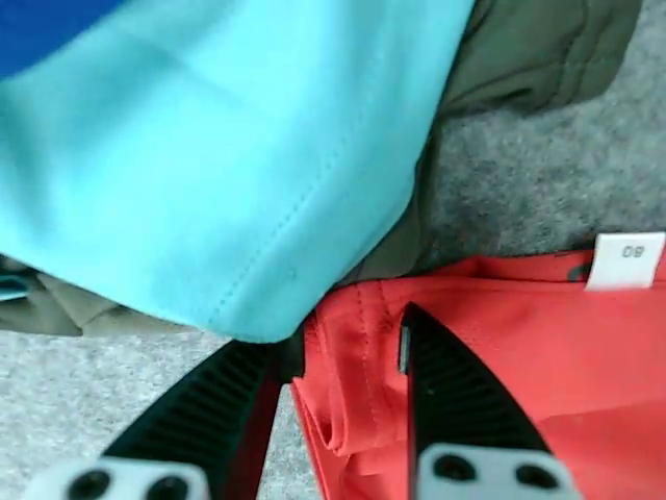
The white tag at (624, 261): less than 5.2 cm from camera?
no
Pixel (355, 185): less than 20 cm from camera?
yes
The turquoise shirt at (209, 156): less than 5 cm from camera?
no
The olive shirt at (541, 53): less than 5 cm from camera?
no
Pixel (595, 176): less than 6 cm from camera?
no
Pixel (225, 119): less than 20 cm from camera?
yes
